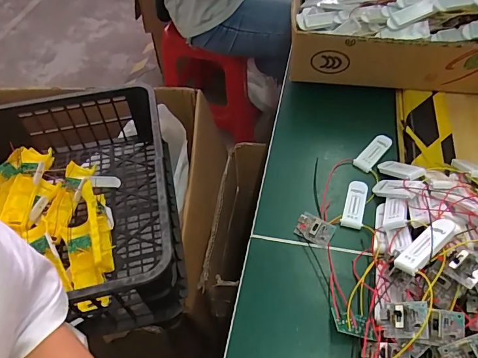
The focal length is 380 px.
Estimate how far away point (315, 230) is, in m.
0.37
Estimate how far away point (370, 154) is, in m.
0.43
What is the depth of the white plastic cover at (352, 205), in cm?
39.4
